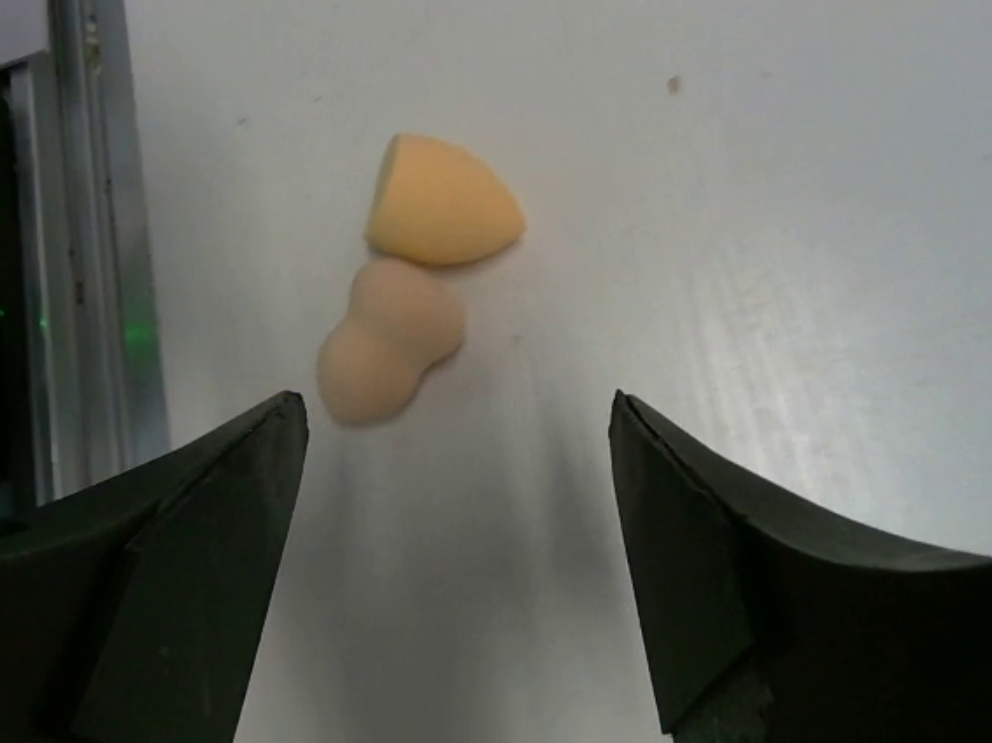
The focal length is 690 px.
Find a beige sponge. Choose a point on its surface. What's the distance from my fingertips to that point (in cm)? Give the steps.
Where the fingertips would meet: at (456, 411), depth ≈ 14.9 cm
Beige sponge: at (444, 211), depth ≈ 21.7 cm
Forward = object depth - fingertip depth = 21.7 - 14.9 = 6.8 cm
Right of the fingertips ≈ -0.7 cm
Down from the fingertips ≈ -5.6 cm
Distance = √(forward² + right² + down²) = √(6.8² + (-0.7)² + (-5.6)²) = 8.8 cm
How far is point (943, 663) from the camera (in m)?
0.047
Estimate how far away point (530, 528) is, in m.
0.224
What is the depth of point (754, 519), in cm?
8.2
